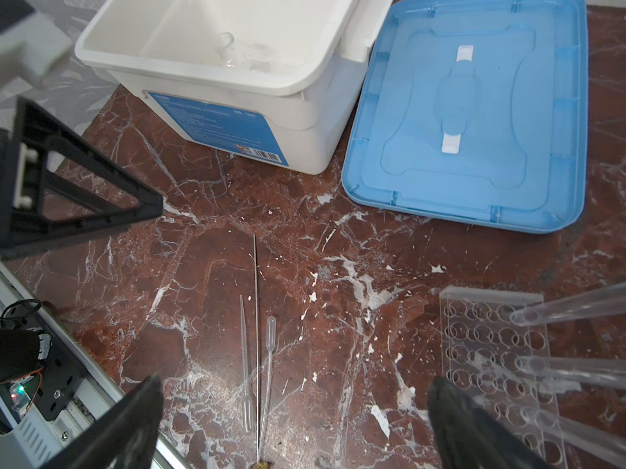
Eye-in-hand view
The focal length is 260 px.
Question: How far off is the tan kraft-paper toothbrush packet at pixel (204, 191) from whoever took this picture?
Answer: Not in frame.

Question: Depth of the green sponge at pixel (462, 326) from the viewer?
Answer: Not found.

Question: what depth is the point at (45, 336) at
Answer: 14 inches.

